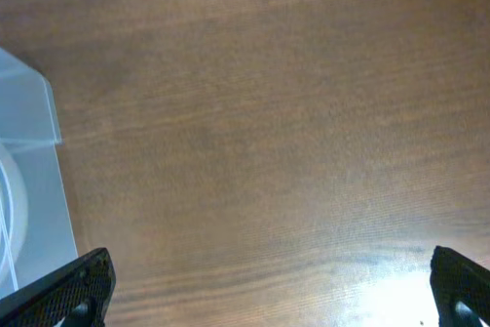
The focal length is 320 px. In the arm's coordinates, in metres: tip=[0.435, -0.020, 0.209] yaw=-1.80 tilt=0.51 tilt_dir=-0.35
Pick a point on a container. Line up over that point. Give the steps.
Container: at (32, 224)
Spot straight below the gripper: (250, 202)
Gap right in the image ≈ -0.197 m
Gap up in the image ≈ -0.019 m
Image right, in the arm's axes = (cos(yaw), sin(yaw)) = (cos(-1.80), sin(-1.80)) = (-0.227, -0.974)
Image up, in the arm's axes = (-sin(yaw), cos(yaw)) = (0.974, -0.227)
Move = gap right × image right + gap up × image up = -0.197 × (-0.227, -0.974) + (-0.019) × (0.974, -0.227) = (0.026, 0.196) m
Goal = tip + move = (0.435, -0.020) + (0.026, 0.196) = (0.461, 0.176) m
Length of the move = √(0.026² + 0.196²) = 0.198 m
Lined up already (within 0.02 m)? 0.198 ≥ 0.02, so no
